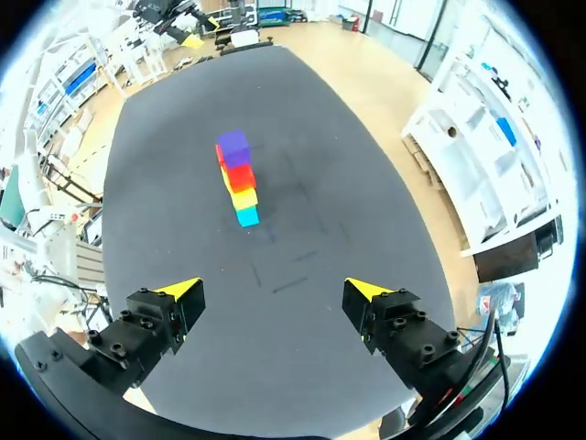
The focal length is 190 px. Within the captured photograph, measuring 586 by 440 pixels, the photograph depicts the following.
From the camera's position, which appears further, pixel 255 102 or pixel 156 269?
pixel 255 102

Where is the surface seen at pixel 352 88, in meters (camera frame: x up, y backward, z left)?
(1.246, -1.536, -0.717)

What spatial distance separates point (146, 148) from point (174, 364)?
1.611ft

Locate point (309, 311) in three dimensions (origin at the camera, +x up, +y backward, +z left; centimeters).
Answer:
(-15.3, -27.4, -4.4)

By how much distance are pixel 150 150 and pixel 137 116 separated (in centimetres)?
21.3

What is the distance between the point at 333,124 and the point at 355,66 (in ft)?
7.151

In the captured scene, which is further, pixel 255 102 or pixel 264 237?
pixel 255 102

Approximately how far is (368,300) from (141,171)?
485 mm

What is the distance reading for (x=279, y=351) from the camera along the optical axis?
0.820ft

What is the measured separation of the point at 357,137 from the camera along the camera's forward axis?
1.281 feet

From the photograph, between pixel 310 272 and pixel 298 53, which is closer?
pixel 310 272

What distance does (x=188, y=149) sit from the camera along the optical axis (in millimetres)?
378

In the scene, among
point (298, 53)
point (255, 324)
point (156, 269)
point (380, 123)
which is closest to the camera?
point (255, 324)

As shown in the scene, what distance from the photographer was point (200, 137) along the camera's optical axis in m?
0.389

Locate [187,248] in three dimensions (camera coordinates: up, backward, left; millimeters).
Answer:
(-61, -305, 162)

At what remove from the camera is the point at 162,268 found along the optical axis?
0.959ft

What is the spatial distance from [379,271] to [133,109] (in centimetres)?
84.5

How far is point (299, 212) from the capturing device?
0.330m

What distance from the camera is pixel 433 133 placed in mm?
1003

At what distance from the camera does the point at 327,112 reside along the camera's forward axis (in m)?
0.416

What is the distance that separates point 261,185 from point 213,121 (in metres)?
0.219

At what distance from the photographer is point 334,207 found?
33.3 centimetres

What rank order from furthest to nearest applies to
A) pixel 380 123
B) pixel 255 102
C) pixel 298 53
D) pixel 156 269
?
pixel 298 53 → pixel 380 123 → pixel 255 102 → pixel 156 269
